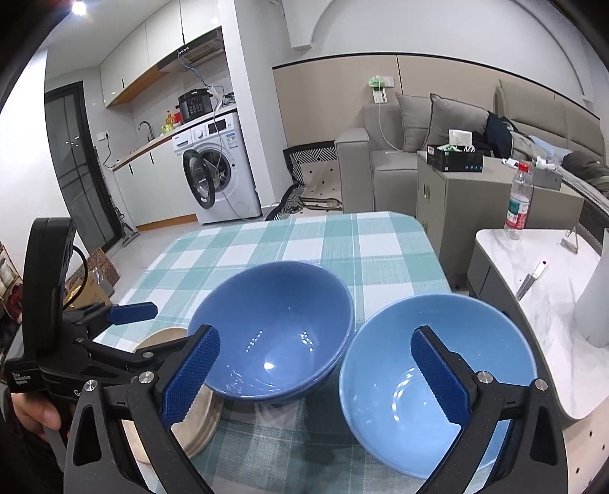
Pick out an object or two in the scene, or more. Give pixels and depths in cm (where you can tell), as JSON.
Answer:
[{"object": "water bottle", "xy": [517, 201]}, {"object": "large dark blue bowl", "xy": [274, 330], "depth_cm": 27.6}, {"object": "smaller light blue bowl", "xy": [379, 374], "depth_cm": 19.2}, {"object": "grey cabinet", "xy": [475, 198], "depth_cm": 58.2}, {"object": "white marble side table", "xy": [551, 288]}, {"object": "cream plate", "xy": [198, 418], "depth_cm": 19.2}]

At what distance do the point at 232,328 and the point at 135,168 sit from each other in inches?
96.70

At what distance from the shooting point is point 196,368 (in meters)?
0.081

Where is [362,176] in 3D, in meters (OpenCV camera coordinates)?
(0.262, -0.479, 1.208)

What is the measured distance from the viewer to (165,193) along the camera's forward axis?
1.820m

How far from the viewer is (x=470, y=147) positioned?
60.6 cm

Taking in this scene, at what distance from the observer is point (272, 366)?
248mm

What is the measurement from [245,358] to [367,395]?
5.76 inches

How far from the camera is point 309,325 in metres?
0.264

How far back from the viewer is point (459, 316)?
0.192 meters

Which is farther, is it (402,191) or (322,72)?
(322,72)

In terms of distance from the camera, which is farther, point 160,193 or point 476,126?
point 160,193

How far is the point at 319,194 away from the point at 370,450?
6.423 ft

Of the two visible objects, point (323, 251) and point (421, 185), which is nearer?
point (323, 251)

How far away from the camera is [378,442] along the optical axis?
136mm

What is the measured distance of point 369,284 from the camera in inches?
13.90

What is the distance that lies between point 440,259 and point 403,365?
656mm

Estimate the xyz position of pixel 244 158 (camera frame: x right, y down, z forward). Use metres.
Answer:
(-0.497, -0.740, 1.479)
